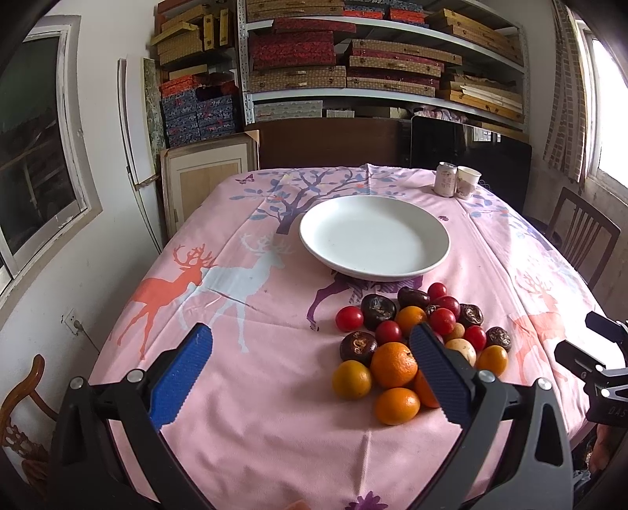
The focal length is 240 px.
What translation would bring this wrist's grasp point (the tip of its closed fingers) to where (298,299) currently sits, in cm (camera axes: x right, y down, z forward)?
(-1.6, 2.0, 18.5)

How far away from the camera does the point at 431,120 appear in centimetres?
104.4

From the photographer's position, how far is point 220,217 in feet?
1.657

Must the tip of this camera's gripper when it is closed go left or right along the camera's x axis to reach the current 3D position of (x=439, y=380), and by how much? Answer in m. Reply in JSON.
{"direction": "right", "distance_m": 0.049}

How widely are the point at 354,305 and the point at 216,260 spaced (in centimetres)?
23.6

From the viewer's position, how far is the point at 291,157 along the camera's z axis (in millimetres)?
1292

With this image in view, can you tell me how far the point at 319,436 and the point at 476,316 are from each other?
0.753 ft

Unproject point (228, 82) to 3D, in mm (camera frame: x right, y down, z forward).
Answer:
(-533, -1141, 1199)

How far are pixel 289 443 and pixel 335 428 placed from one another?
43 mm

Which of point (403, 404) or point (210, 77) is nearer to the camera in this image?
point (403, 404)

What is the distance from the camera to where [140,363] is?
0.696 feet

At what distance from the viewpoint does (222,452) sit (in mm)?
150

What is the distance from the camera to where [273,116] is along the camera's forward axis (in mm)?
1219

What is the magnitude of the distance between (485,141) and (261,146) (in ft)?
4.450

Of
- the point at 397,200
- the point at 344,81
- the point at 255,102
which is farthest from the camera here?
the point at 255,102

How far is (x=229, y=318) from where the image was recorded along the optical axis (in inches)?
11.30

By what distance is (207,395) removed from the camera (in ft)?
0.657

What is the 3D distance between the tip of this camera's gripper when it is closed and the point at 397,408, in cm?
12.0

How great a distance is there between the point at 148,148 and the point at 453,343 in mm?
1688

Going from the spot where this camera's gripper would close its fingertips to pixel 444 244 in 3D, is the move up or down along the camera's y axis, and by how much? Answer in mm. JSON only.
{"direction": "up", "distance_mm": 58}

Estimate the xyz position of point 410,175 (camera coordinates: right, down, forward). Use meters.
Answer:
(0.334, -0.278, 0.724)

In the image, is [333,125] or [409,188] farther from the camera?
[333,125]

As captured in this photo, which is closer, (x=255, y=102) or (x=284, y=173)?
(x=284, y=173)

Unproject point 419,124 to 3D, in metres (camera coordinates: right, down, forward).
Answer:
(0.591, -0.727, 1.070)

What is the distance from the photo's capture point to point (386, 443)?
5.85 inches

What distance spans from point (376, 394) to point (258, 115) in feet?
4.748

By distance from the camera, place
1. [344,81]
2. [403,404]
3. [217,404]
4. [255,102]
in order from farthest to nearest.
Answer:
[255,102], [344,81], [217,404], [403,404]
